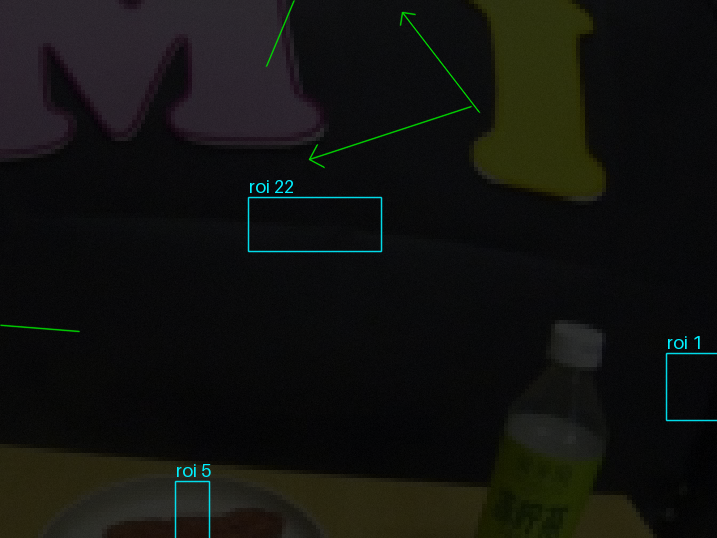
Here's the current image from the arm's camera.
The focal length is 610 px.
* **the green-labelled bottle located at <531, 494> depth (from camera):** 299 mm.
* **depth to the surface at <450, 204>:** 589 mm.
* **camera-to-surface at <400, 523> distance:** 422 mm.
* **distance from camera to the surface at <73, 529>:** 340 mm.
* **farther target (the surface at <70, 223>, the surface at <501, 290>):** The surface at <501, 290>.
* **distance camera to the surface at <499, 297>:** 607 mm.
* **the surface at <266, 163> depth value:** 553 mm.
